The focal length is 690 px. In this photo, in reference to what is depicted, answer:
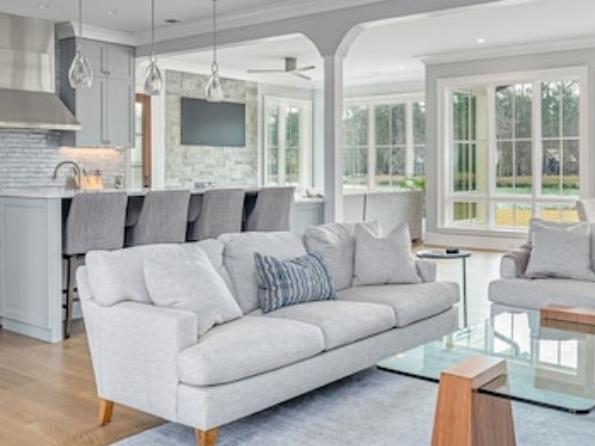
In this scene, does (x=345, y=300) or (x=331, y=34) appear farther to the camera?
(x=331, y=34)

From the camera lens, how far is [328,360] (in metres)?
3.40

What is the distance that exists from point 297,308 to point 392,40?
5532 millimetres

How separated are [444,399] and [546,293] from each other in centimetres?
200

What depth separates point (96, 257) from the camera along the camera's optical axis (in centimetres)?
338

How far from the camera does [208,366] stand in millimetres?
2883

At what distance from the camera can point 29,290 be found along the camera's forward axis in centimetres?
517

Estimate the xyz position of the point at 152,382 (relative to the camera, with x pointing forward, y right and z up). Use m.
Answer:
(3.09, -0.61, -0.67)

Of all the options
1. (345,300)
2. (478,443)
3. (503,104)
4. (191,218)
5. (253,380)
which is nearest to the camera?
(478,443)

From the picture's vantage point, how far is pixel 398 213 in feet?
34.2

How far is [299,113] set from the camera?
41.3ft

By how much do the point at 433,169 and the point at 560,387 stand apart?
25.3 ft

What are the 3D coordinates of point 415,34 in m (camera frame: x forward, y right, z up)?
(8.06, 1.42, 2.28)

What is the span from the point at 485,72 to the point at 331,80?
3.78m

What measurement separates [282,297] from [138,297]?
767 millimetres

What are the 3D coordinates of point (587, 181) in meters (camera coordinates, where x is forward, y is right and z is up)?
(8.47, 3.73, 0.53)

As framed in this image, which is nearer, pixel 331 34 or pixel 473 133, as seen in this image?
pixel 331 34

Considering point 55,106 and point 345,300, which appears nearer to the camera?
point 345,300

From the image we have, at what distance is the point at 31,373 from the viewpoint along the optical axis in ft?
14.0

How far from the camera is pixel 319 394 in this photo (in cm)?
364

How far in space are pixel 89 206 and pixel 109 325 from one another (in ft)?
6.64

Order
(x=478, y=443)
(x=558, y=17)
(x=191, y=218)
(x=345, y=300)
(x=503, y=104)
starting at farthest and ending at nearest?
1. (x=503, y=104)
2. (x=558, y=17)
3. (x=191, y=218)
4. (x=345, y=300)
5. (x=478, y=443)

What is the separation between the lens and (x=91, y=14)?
735cm
